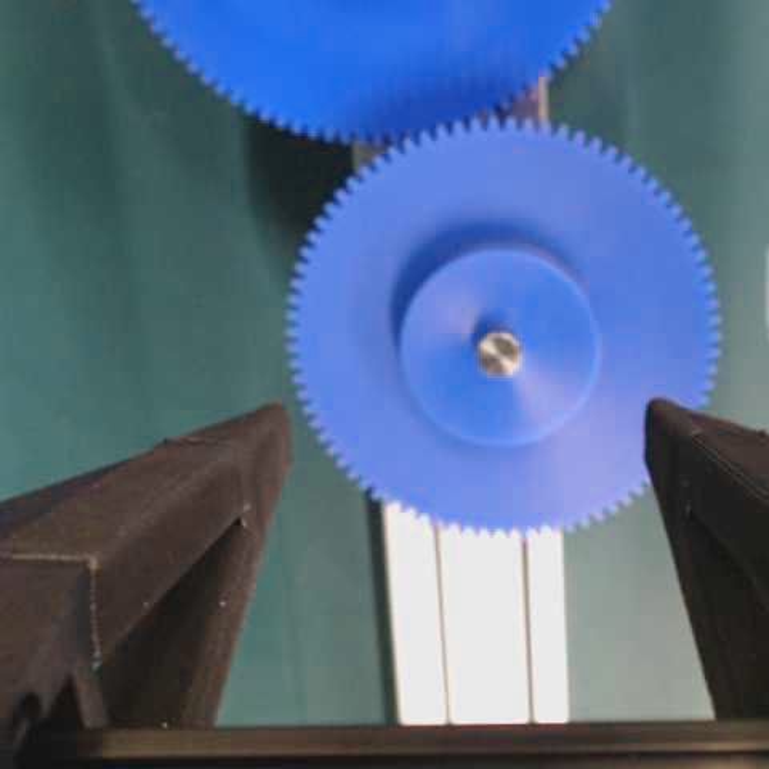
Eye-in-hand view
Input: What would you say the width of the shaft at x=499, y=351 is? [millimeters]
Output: About 12 millimeters, judging by the image.
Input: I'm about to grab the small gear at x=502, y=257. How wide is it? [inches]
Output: 5 inches or so.
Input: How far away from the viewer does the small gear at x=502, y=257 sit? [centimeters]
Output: Somewhere near 28 centimeters.
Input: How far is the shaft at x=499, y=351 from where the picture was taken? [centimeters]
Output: Its depth is about 28 centimeters.
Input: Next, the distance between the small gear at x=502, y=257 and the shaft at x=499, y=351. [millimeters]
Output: Just about 26 millimeters.
